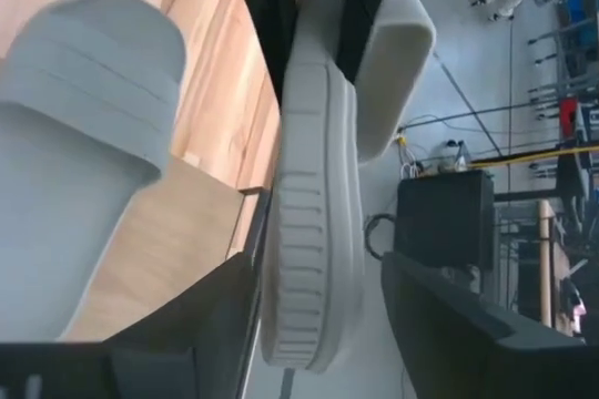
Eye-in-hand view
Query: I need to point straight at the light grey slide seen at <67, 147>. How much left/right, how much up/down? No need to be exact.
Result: 14 cm left and 1 cm up.
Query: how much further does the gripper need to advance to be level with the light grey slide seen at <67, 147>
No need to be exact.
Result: 11 cm.
